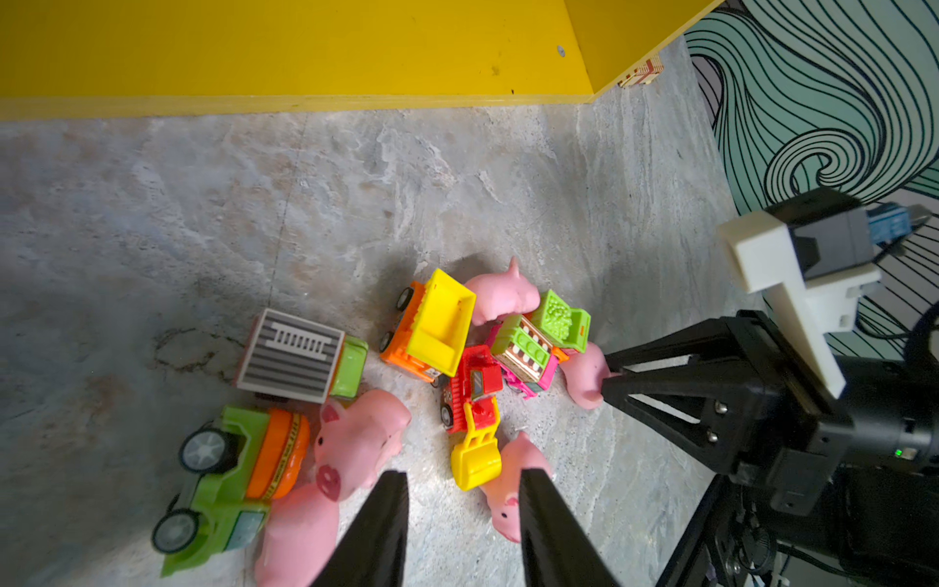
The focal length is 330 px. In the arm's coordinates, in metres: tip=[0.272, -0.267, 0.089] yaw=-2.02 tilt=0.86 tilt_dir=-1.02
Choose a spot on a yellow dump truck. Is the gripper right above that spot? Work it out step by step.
Yellow dump truck: at (431, 326)
Spot straight below the gripper: (396, 452)
Error right in the picture ~ 0.013 m
Error up in the picture ~ 0.051 m
Picture right, in the arm's axes = (cos(yaw), sin(yaw)) = (cos(-2.02), sin(-2.02)) = (-0.434, -0.901)
Picture up, in the arm's axes = (-sin(yaw), cos(yaw)) = (0.901, -0.434)
Move = error right * picture right + error up * picture up = 0.013 * (-0.434, -0.901) + 0.051 * (0.901, -0.434) = (0.040, -0.034) m
New position = tip + move = (0.272, -0.267) + (0.040, -0.034) = (0.312, -0.301) m
Length of the move = sqrt(0.040**2 + (-0.034)**2) = 0.052 m
Lined up (within 0.02 m)? 0.052 >= 0.02, so no
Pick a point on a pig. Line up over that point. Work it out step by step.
Pig: at (507, 486)
Spot straight below the gripper: (396, 452)
Error right in the picture ~ 0.064 m
Error up in the picture ~ -0.024 m
Picture right, in the arm's axes = (cos(yaw), sin(yaw)) = (cos(-2.02), sin(-2.02)) = (-0.434, -0.901)
Picture up, in the arm's axes = (-sin(yaw), cos(yaw)) = (0.901, -0.434)
Move = error right * picture right + error up * picture up = 0.064 * (-0.434, -0.901) + (-0.024) * (0.901, -0.434) = (-0.049, -0.047) m
New position = tip + move = (0.272, -0.267) + (-0.049, -0.047) = (0.223, -0.314) m
Length of the move = sqrt((-0.049)**2 + (-0.047)**2) = 0.068 m
Lined up before the move (within 0.02 m)? 0.068 >= 0.02, so no
